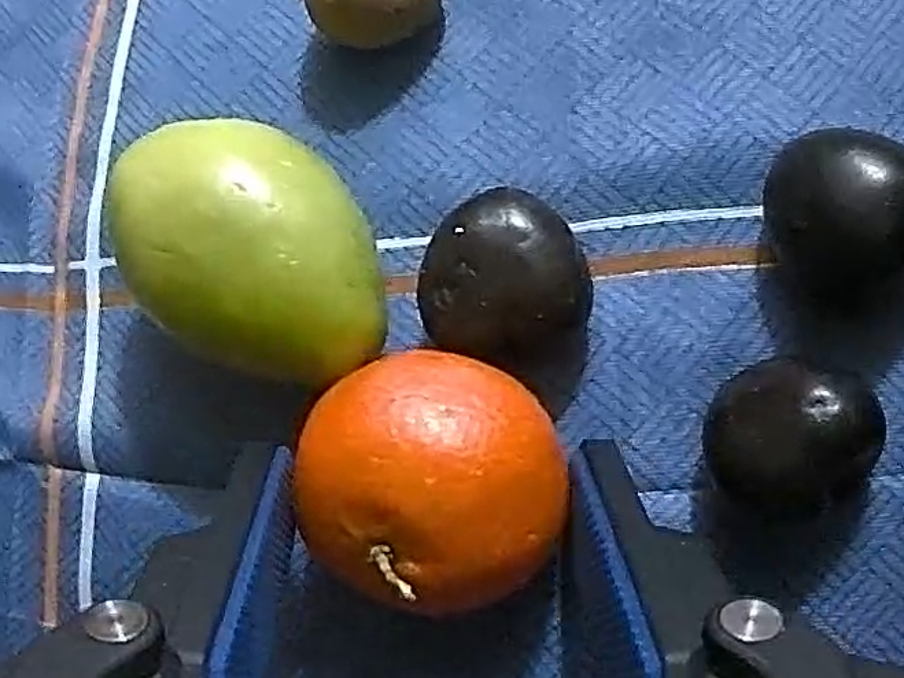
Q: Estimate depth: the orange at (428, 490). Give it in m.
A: 0.104 metres
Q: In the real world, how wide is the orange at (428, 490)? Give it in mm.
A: 38 millimetres
